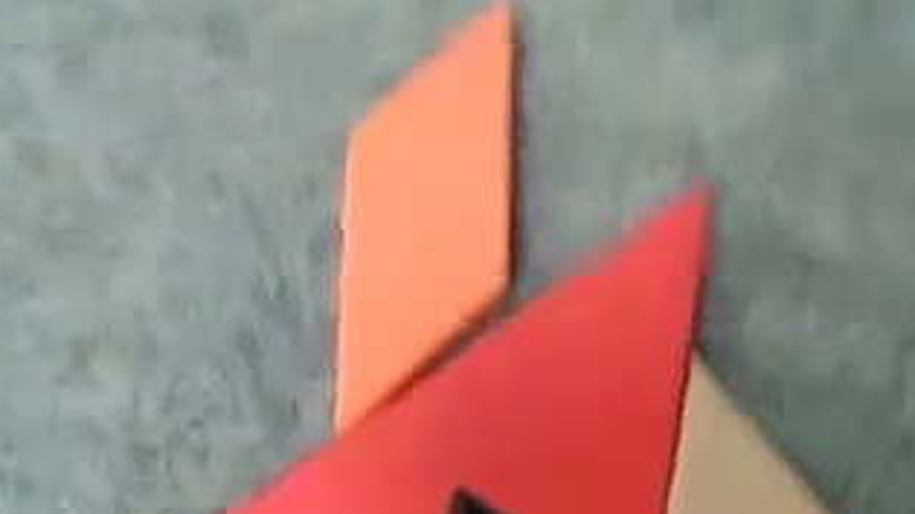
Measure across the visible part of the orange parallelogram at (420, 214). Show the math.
Real span: about 2.5 cm
Edges: (342, 212), (516, 218)
Apparent span = sqrt((516 - 342)^2 + (218 - 212)^2) = 174 px
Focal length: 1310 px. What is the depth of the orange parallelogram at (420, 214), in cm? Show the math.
Depth = focal length * real span / apparent span = 1310 * 2.5 / 174 = 18.8 cm
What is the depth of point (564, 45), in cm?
18.8
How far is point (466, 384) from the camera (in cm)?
18.2
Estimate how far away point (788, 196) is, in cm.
17.7
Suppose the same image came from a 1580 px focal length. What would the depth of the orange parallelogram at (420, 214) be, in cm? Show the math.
Depth = focal length * real span / apparent span = 1580 * 2.5 / 174 = 22.7 cm
